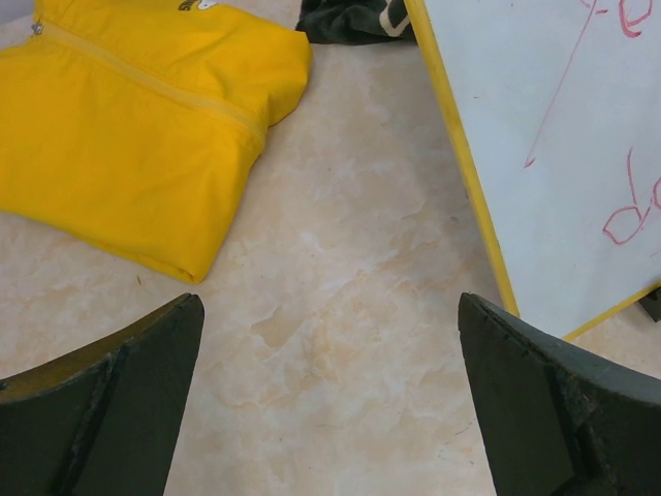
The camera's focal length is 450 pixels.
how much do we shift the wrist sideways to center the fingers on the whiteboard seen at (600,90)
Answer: Maybe 129 millimeters to the right.
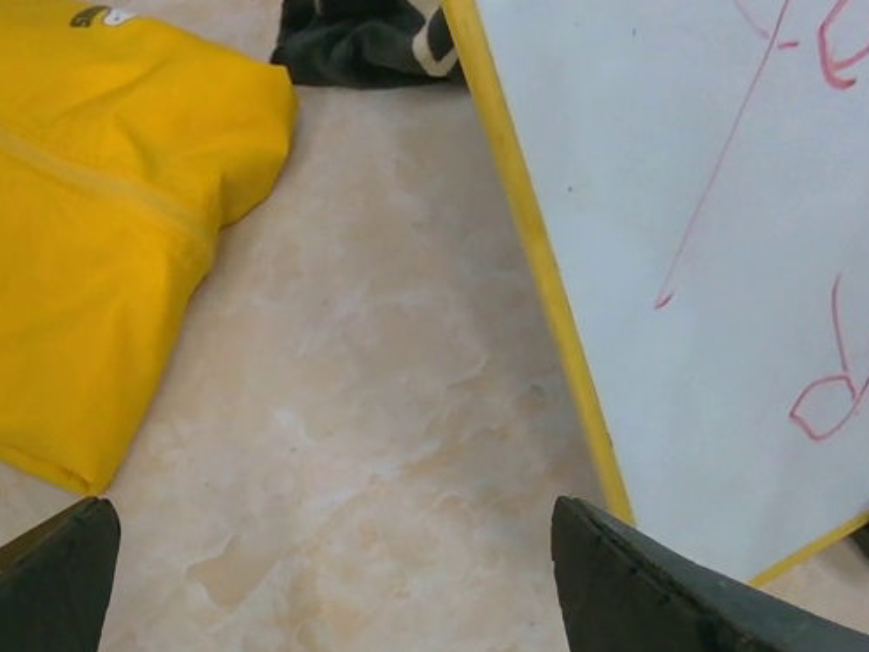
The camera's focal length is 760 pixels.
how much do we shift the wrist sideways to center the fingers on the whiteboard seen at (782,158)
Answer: Maybe 122 millimeters to the right.
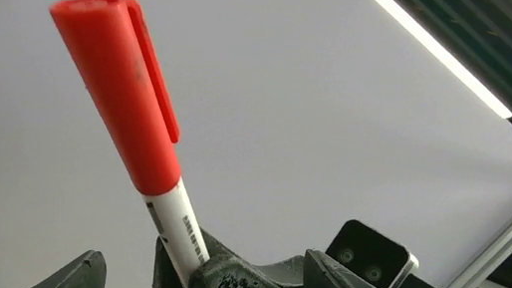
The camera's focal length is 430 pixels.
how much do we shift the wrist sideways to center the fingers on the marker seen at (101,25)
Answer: Maybe 16 millimeters to the left.
